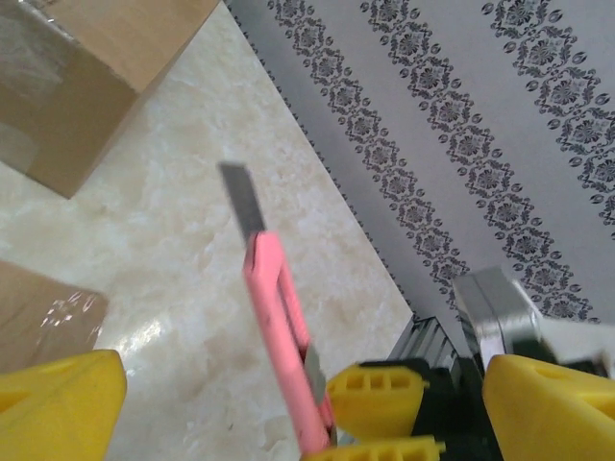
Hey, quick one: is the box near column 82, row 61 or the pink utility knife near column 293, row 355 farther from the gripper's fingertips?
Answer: box
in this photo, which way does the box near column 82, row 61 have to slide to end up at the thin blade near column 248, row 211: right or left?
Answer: right
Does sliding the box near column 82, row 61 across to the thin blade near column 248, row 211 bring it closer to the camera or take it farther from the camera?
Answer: closer
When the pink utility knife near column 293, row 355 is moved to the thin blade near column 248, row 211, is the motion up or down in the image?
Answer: up
